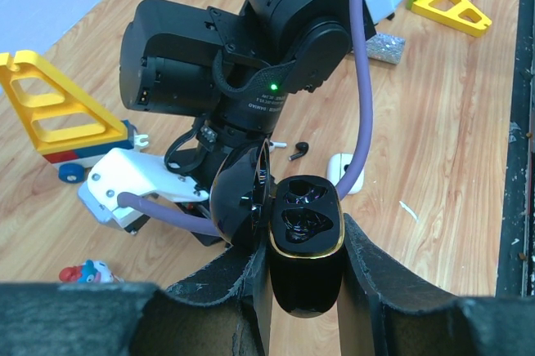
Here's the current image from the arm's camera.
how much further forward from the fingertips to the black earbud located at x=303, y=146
Close to 24 cm.
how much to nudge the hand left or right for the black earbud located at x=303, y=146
From here, 1 cm to the left.
